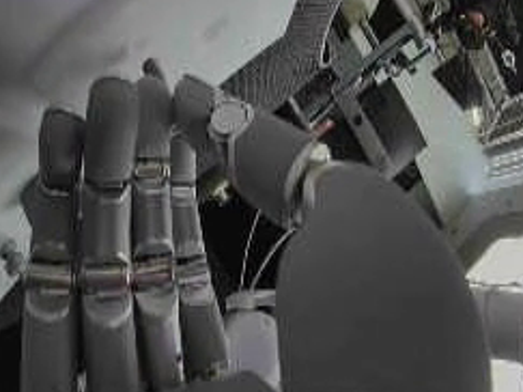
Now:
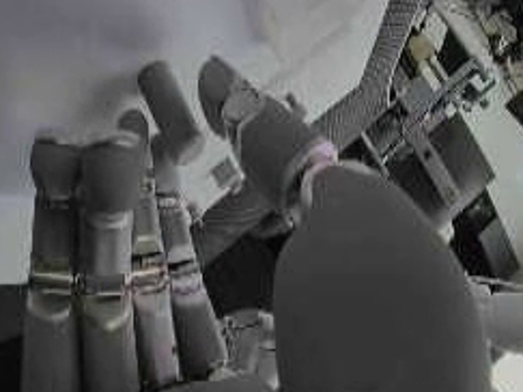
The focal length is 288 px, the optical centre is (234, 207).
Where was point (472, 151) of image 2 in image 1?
[404, 119]
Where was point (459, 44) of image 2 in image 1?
[396, 8]
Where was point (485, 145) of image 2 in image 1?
[417, 113]
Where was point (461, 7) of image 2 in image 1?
out of view
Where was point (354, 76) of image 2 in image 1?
[275, 21]
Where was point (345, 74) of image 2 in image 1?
[260, 14]
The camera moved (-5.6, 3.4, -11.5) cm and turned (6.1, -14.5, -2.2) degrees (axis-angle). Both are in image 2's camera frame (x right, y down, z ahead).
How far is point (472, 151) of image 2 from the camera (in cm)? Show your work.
In image 1: (404, 119)
Lens distortion: too large to triangulate
Depth: about 102.9 cm
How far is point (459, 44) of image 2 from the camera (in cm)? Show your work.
In image 1: (396, 8)
Lens distortion: too large to triangulate
Depth: about 98.1 cm
